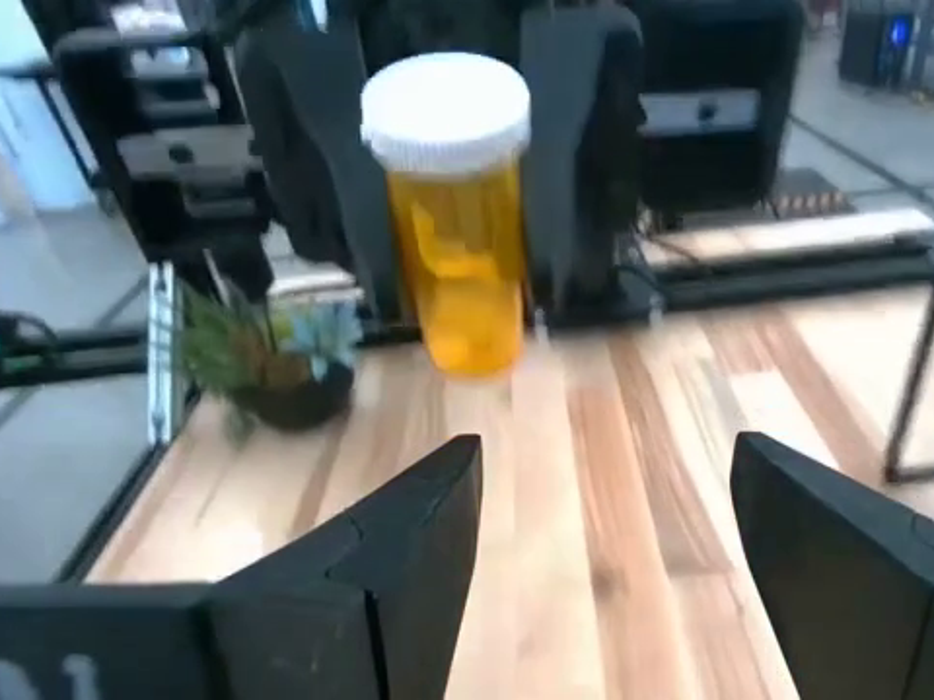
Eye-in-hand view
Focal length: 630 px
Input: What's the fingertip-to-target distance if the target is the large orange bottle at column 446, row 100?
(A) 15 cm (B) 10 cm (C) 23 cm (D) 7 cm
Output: D
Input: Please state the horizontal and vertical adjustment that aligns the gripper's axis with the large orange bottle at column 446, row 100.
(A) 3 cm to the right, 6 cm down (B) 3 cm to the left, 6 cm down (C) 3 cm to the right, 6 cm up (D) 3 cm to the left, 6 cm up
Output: D
